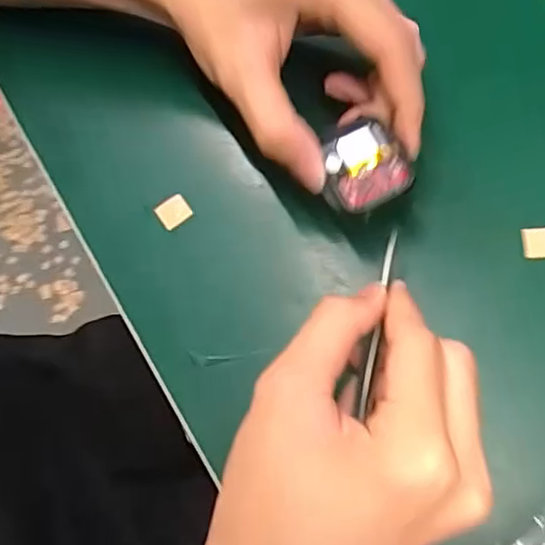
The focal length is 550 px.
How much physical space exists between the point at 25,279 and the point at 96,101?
0.939m

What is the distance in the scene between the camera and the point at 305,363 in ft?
0.660

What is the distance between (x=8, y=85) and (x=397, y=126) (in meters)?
0.240

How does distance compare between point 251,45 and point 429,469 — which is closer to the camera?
point 429,469

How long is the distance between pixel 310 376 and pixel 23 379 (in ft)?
1.119

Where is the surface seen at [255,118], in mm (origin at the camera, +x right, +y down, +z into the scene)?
(-5, -68, 252)

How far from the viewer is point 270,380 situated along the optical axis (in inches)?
7.82

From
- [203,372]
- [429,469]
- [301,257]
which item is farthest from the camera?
[301,257]

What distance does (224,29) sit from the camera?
0.257 m

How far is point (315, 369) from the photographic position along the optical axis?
200mm

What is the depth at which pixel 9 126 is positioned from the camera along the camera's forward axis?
4.465 feet

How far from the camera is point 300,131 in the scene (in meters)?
0.248

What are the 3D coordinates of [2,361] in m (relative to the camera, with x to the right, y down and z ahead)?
(-0.212, 0.074, 0.497)

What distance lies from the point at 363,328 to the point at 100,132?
0.692 ft

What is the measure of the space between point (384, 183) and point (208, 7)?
0.362ft

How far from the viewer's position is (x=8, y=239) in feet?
4.076

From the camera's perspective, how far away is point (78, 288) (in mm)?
1176

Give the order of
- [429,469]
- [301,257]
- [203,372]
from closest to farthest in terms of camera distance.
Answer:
[429,469]
[203,372]
[301,257]

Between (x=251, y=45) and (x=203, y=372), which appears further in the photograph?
(x=203, y=372)

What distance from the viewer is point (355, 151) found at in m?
0.257

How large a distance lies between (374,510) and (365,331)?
0.230ft

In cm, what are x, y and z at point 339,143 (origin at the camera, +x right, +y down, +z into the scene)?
(3.3, -6.0, 25.8)
